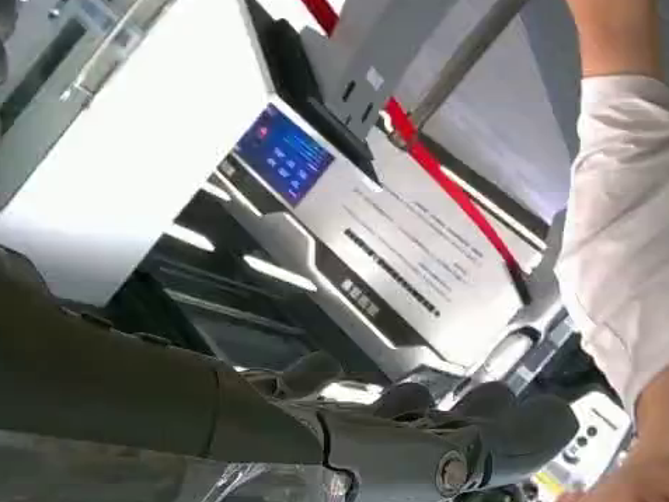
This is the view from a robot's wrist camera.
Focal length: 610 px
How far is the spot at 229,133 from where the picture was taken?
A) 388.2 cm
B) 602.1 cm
A
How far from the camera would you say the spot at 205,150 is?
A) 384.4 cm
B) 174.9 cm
A
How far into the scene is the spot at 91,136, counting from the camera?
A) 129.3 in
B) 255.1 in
A
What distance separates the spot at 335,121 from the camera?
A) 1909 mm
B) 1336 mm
B
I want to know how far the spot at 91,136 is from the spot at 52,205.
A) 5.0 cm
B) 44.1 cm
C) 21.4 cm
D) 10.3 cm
B
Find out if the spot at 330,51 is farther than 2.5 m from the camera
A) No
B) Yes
A
